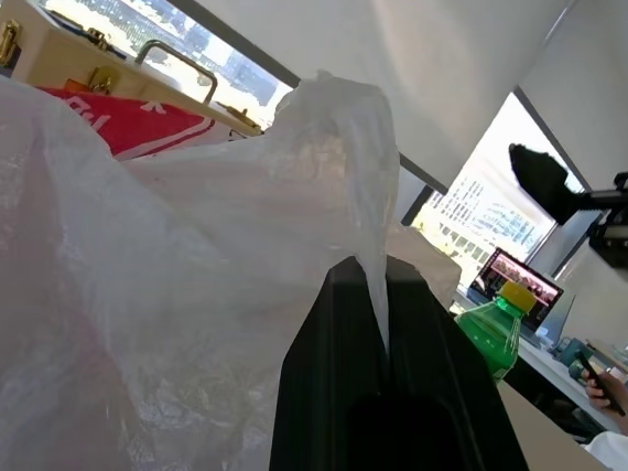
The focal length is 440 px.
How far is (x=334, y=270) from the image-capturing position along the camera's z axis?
0.253 ft

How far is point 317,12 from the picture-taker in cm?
92.9

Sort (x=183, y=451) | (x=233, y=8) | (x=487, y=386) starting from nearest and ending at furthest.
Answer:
(x=487, y=386), (x=183, y=451), (x=233, y=8)

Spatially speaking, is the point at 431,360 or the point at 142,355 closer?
the point at 431,360

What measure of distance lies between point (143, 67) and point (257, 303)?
1.382 ft

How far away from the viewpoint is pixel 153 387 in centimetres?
9.9

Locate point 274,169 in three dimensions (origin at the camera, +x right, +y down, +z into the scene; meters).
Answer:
(-0.011, -0.019, 0.127)

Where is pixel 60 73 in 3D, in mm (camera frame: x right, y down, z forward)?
(-215, -138, 372)

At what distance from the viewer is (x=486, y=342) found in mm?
350

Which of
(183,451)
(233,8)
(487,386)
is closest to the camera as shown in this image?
(487,386)

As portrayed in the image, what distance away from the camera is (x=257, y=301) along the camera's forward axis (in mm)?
106

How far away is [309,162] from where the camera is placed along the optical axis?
122 millimetres

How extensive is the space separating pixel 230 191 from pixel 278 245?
25 millimetres

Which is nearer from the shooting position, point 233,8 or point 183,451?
point 183,451

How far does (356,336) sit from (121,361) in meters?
0.064

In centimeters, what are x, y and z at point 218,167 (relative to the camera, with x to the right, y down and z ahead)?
(-2.8, -2.0, 13.1)

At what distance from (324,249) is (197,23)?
858 mm

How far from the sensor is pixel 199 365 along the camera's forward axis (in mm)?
100

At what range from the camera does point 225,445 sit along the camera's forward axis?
9.4 cm

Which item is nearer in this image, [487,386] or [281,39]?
[487,386]

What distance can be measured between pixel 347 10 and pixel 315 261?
99.1cm

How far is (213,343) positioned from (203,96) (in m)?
0.487

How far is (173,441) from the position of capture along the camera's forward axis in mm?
96
